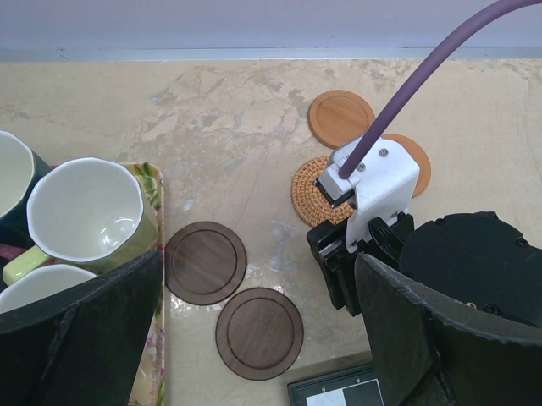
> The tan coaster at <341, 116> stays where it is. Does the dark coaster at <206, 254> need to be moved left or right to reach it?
right
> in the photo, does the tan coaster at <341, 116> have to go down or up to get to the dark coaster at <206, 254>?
down
